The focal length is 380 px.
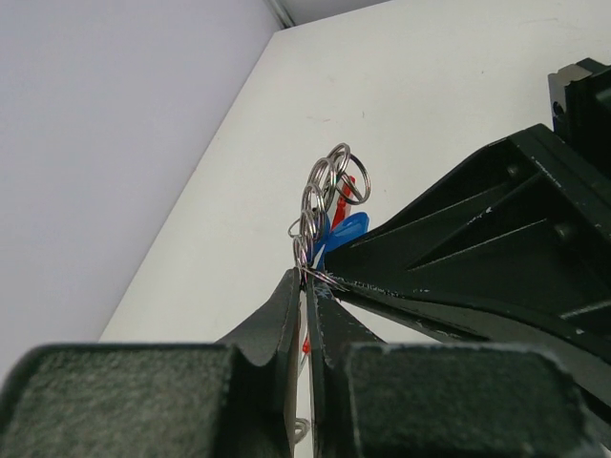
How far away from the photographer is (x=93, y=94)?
59.0 centimetres

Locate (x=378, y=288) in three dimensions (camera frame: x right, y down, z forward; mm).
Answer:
(24, 18, 126)

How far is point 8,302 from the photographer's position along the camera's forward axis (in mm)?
544

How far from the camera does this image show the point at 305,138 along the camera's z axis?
0.626 m

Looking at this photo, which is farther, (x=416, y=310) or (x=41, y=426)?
(x=416, y=310)

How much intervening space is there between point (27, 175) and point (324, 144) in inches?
17.41

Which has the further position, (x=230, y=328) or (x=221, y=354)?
(x=230, y=328)

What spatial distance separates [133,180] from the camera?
66.4cm

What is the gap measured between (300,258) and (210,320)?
433mm

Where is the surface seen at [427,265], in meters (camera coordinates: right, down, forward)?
(0.039, 0.010, 0.122)

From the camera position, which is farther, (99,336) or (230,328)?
(99,336)

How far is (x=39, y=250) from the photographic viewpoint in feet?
1.855

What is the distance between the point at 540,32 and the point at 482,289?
1.752ft

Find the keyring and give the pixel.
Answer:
(331,182)

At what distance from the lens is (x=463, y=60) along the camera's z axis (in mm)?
529

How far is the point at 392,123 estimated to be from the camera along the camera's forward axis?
21.31 inches

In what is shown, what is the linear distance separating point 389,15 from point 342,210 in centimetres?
65.5

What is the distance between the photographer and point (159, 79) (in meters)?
0.671
